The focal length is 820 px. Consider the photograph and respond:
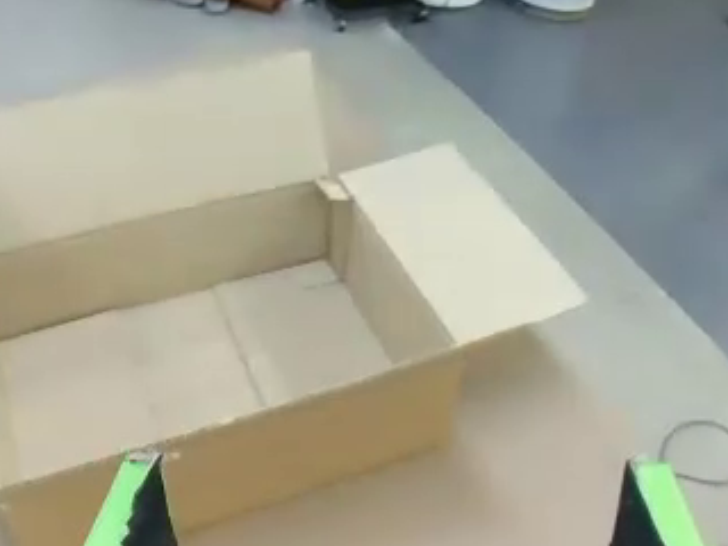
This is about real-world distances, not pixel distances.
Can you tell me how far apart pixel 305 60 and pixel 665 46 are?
3025 mm

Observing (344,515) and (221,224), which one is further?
(221,224)

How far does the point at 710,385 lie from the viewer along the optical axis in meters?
1.938

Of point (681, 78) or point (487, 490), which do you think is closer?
point (487, 490)

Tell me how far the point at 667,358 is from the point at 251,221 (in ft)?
5.022

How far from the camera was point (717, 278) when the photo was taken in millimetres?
2243

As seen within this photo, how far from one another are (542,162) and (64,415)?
2.131 m

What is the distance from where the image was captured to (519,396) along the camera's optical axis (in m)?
0.729

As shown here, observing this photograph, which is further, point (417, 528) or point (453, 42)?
point (453, 42)

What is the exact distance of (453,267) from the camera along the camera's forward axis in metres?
0.686

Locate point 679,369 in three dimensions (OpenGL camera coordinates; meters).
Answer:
(0.791, -0.246, -1.967)

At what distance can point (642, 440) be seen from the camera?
1.800 m

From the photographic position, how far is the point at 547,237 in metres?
2.297

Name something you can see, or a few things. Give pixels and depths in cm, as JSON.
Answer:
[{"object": "box", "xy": [212, 328], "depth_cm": 76.3}]

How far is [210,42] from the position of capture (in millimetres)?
2991

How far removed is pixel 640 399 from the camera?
1891 millimetres

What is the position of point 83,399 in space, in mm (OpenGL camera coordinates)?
(-244, -111, -688)

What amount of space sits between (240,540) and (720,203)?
2.329 meters
